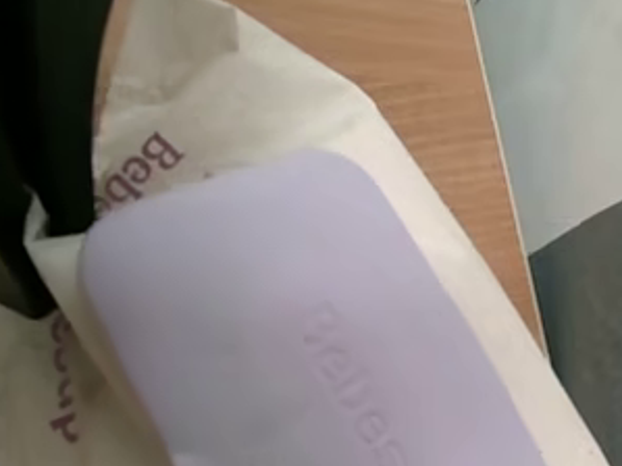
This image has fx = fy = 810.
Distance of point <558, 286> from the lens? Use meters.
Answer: about 0.267 meters
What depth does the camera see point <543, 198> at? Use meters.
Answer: about 0.275 meters
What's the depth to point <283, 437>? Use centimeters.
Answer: about 14.2 centimeters
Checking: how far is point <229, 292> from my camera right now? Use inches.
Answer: about 5.8 inches
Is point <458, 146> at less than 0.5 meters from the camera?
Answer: yes
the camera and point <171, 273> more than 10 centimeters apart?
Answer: yes
